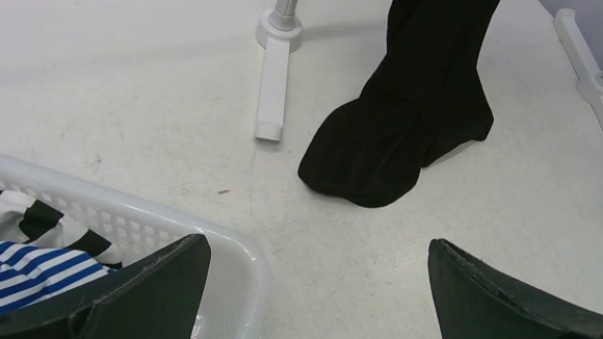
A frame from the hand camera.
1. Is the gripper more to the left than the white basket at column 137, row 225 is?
No
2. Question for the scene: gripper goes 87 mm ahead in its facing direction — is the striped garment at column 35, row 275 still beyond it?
No
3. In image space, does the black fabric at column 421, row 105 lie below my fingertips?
No
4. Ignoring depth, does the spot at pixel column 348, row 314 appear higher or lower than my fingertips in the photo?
Lower
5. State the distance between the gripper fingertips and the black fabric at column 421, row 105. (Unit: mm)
About 378 mm
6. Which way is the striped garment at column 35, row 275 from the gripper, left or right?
Left
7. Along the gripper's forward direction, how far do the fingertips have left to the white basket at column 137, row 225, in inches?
About 3.3 in
